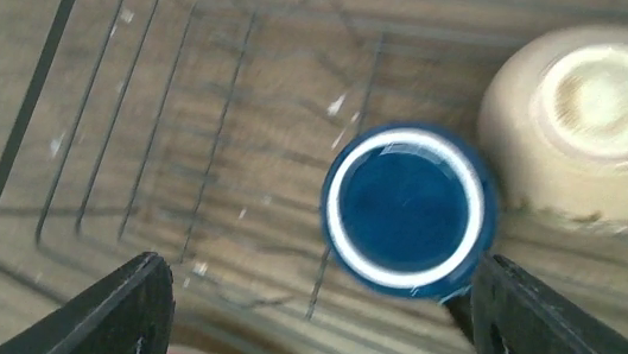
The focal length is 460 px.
Assess: is the dark blue mug too wide for a finger spread of 5 centimeters? Answer yes or no.
yes
Moving the cream bowl @ (587, 119) so it sits at the dish rack @ (228, 39): farther from the camera, or closer to the camera?
farther
If you use the cream bowl @ (587, 119) as a reference, is the dark blue mug on the left or the right in the photo?
left
I need the dish rack @ (228, 39) at the cream bowl @ (587, 119). Do I move it left or right in the picture?
right
Looking at the picture, is the dish rack @ (228, 39) down or up from the cream bowl @ (587, 119)? Just say which.
up
